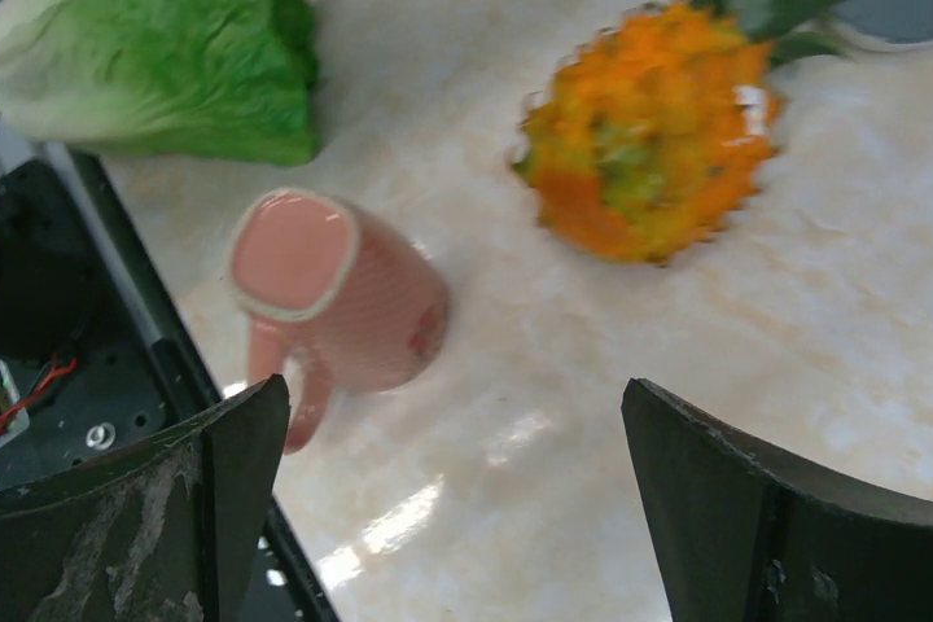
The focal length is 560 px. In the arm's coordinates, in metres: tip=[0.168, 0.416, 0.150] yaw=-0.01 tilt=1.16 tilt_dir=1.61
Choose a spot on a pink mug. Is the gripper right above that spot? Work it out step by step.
Pink mug: pixel (338, 290)
Going straight down, the gripper lands at: (493, 433)
Error right in the picture: about -0.046 m
Error up in the picture: about 0.042 m
Picture right, in the arm's axes = (cos(yaw), sin(yaw)) = (cos(-0.01), sin(-0.01)) = (1.000, -0.010)
Picture up, in the arm's axes = (-sin(yaw), cos(yaw)) = (0.010, 1.000)
Move = error right * picture right + error up * picture up = -0.046 * (1.000, -0.010) + 0.042 * (0.010, 1.000) = (-0.046, 0.042) m
Target = tip + move = (0.168, 0.416) + (-0.046, 0.042) = (0.122, 0.458) m
Distance to move = sqrt((-0.046)^2 + 0.042^2) = 0.062 m
Lined up (within 0.02 m)? 0.062 >= 0.02, so no
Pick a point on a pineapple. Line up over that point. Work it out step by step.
Pineapple: pixel (647, 128)
Going straight down, the gripper lands at: (493, 433)
Error right in the picture: about 0.064 m
Error up in the picture: about 0.099 m
Picture right, in the arm's axes = (cos(yaw), sin(yaw)) = (cos(-0.01), sin(-0.01)) = (1.000, -0.010)
Picture up, in the arm's axes = (-sin(yaw), cos(yaw)) = (0.010, 1.000)
Move = error right * picture right + error up * picture up = 0.064 * (1.000, -0.010) + 0.099 * (0.010, 1.000) = (0.065, 0.098) m
Target = tip + move = (0.168, 0.416) + (0.065, 0.098) = (0.233, 0.514) m
Distance to move = sqrt(0.065^2 + 0.098^2) = 0.118 m
Lined up before moving (within 0.02 m)? 0.118 >= 0.02, so no
